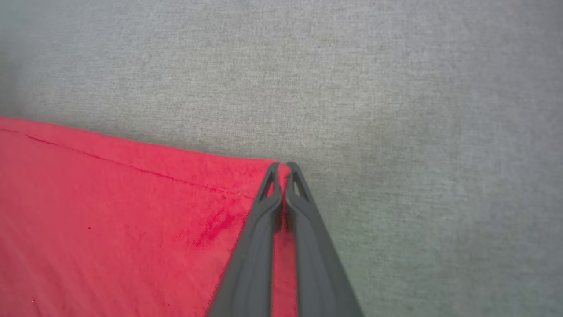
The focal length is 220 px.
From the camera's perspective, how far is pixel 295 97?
14.2cm

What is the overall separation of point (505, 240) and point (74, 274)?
27.3 centimetres

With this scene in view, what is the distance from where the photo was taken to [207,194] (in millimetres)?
138

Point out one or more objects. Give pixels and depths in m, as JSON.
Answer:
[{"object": "red cloth", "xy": [132, 211], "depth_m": 0.147}]

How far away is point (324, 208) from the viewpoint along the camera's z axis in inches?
4.98

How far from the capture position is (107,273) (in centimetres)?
14.1

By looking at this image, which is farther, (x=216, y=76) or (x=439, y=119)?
(x=216, y=76)

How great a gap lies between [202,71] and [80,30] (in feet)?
0.508

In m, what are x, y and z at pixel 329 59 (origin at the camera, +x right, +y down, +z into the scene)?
(0.033, -0.065, 0.143)

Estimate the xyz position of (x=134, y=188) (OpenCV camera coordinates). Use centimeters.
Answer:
(-10.3, 2.2, 15.0)

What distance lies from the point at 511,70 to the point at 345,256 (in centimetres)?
15.1

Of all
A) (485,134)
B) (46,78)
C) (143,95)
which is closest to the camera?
(485,134)

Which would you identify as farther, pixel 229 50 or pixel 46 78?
pixel 46 78

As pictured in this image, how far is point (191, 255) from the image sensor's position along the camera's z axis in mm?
134

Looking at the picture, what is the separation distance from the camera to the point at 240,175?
0.134m

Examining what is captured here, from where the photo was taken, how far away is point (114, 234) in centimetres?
14.6

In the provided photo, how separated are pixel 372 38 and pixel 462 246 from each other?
0.444ft

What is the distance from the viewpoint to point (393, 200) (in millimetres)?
121
